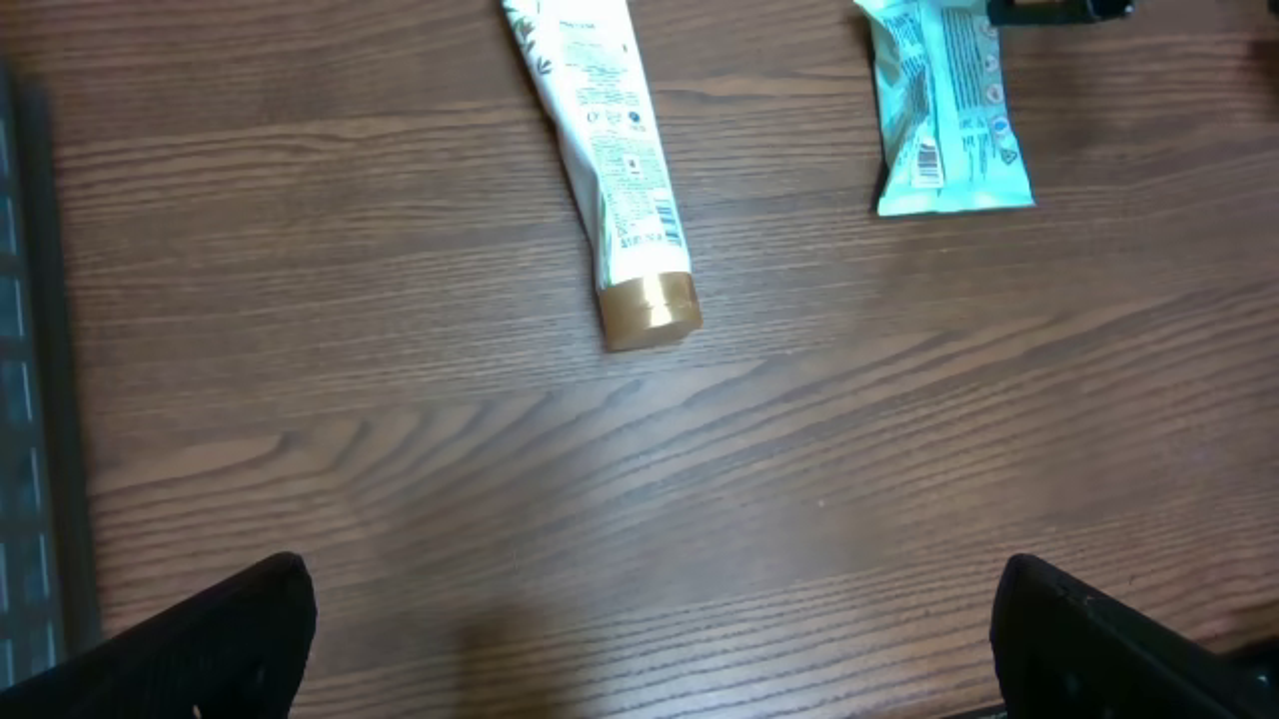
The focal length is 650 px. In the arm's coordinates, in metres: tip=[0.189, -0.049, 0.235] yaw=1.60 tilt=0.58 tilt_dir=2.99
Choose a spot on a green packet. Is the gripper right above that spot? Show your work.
Green packet: pixel (952, 152)
Where the gripper would land: (583, 480)
Offset right in the picture ~ 0.203 m
Offset up in the picture ~ 0.183 m
Picture right, in the arm's axes = (cos(yaw), sin(yaw)) = (cos(1.60), sin(1.60)) = (-0.029, 1.000)
Picture up, in the arm's axes = (-sin(yaw), cos(yaw)) = (-1.000, -0.029)
Move = offset right * picture right + offset up * picture up = 0.203 * (-0.029, 1.000) + 0.183 * (-1.000, -0.029) = (-0.189, 0.198) m
Target = tip + move = (0.189, -0.049) + (-0.189, 0.198) = (0.000, 0.149) m
Distance to move = sqrt((-0.189)**2 + 0.198**2) = 0.274 m
Lined up (within 0.02 m)? 0.274 >= 0.02, so no
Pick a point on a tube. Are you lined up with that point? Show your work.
Tube: pixel (574, 32)
Where the gripper would land: (583, 480)
Offset right in the picture ~ -0.009 m
Offset up in the picture ~ 0.227 m
Picture right, in the arm's axes = (cos(yaw), sin(yaw)) = (cos(1.60), sin(1.60)) = (-0.029, 1.000)
Picture up, in the arm's axes = (-sin(yaw), cos(yaw)) = (-1.000, -0.029)
Move = offset right * picture right + offset up * picture up = -0.009 * (-0.029, 1.000) + 0.227 * (-1.000, -0.029) = (-0.227, -0.016) m
Target = tip + move = (0.189, -0.049) + (-0.227, -0.016) = (-0.038, -0.065) m
Distance to move = sqrt((-0.227)**2 + (-0.016)**2) = 0.228 m
Lined up (within 0.02 m)? 0.228 >= 0.02, so no
